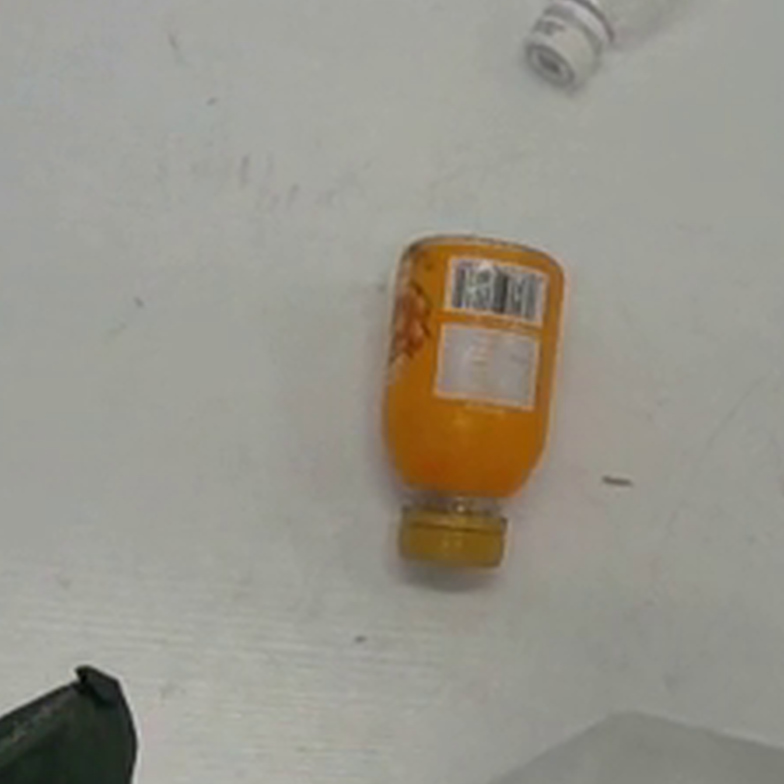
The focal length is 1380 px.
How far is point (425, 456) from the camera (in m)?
0.499
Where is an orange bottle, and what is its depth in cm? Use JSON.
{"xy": [470, 369], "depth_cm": 49.1}
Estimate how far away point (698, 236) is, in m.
0.597
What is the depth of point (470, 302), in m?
0.491
